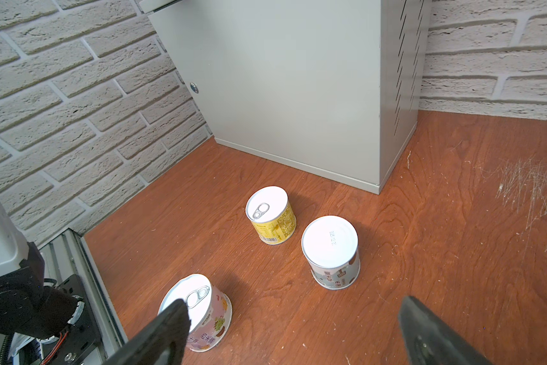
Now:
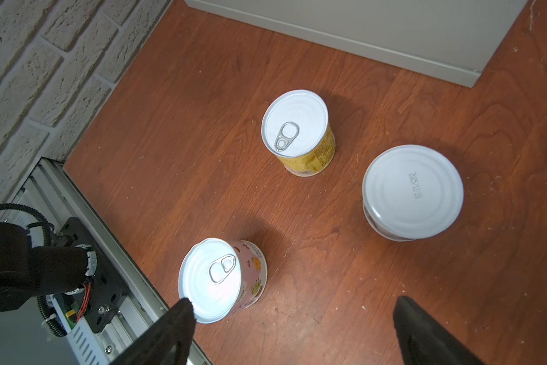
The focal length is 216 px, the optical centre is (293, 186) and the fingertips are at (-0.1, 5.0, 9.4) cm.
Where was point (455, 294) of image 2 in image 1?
[371, 329]
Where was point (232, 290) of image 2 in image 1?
[200, 313]
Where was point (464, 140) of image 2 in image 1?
[375, 223]
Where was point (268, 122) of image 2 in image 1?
[251, 203]
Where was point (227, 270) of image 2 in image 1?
[200, 297]
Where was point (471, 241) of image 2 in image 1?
[381, 288]
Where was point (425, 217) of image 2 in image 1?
[338, 257]
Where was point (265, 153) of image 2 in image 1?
[247, 228]
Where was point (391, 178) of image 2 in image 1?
[318, 233]
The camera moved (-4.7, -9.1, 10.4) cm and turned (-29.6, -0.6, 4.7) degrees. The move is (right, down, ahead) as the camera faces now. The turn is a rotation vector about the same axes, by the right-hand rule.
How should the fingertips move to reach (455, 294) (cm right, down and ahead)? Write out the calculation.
Same point in image 1: (371, 329)
Lens distortion: small
Corrected for the turn = (371, 329) rotated by (29.6, 0.6, -4.7) degrees = (366, 196)
Parallax in y = 196 − 294 = -98 px
Pixels from centre = 196 − 186 = 10 px
Depth = (focal length × move down − pixels from centre × move ahead) ÷ parallax = (216 × (-9.1) − 10 × 10.4) ÷ (-98) = (-1965.6 − 104) ÷ (-98) = -2069.6 ÷ (-98) = 21.1 cm
Right of the camera ≈ 16.0 cm
Down from the camera ≈ 9.9 cm
Offset = (right, down, depth) − fingertips = (16.0, 9.9, 21.1) − (-0.1, 5.0, 9.4) = (16.1, 4.9, 11.7) cm
Would closing now pinch that exact spot? no
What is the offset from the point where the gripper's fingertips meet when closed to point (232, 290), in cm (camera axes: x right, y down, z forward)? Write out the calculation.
Same point in image 1: (200, 313)
Lens distortion: small
Corrected for the turn = (200, 313) rotated by (29.6, 0.6, -4.7) degrees = (221, 195)
Parallax in y = 195 − 290 = -95 px
Pixels from centre = 195 − 186 = 9 px
Depth = (focal length × move down − pixels from centre × move ahead) ÷ parallax = (216 × (-9.1) − 9 × 10.4) ÷ (-95) = (-1965.6 − 93.6) ÷ (-95) = -2059.2 ÷ (-95) = 21.7 cm
Right of the camera ≈ -6.1 cm
Down from the camera ≈ 9.8 cm
Offset = (right, down, depth) − fingertips = (-6.1, 9.8, 21.7) − (-0.1, 5.0, 9.4) = (-6.0, 4.8, 12.3) cm
Would closing now pinch that exact spot? no
